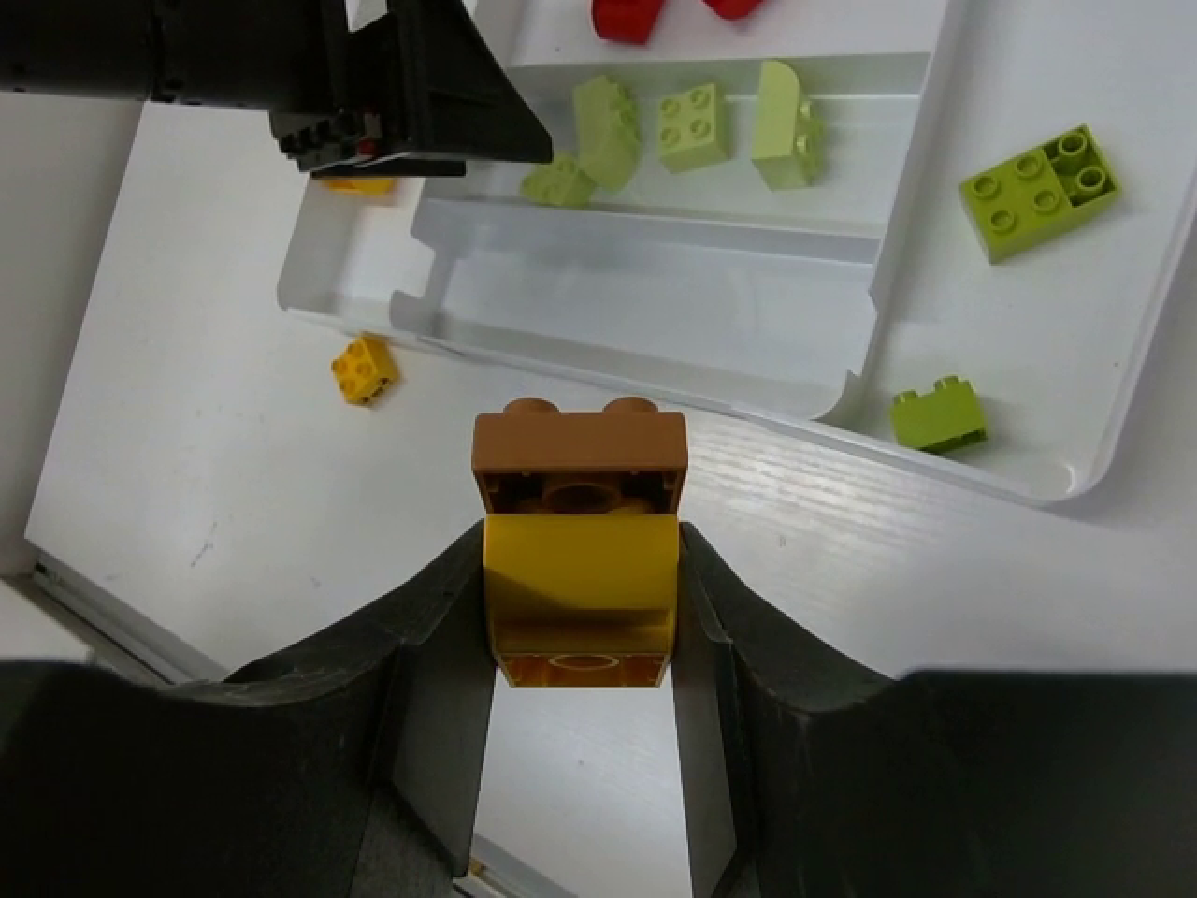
Suppose the image is rotated 180 degrees. Which of the two-colour lego at (x=576, y=468) or the flat green lego at (x=1038, y=188) would end up nearer the bottom edge?
A) the two-colour lego B) the flat green lego
Answer: B)
Which side edge of the image does the small darker green lego at (x=936, y=416) manage to be nearer to than the two-colour lego at (x=576, y=468), right or left?
A) right B) left
Answer: A)
If someone behind the camera can't find the two-colour lego at (x=576, y=468), should I say check to the left or right of the flat green lego at (x=1038, y=188)?
A) left B) right
Answer: A)
Hooking the small darker green lego at (x=936, y=416) and towing it leftward across the picture would take it which way, away from the centre or toward the centre?
A) away from the centre B) toward the centre
Answer: B)
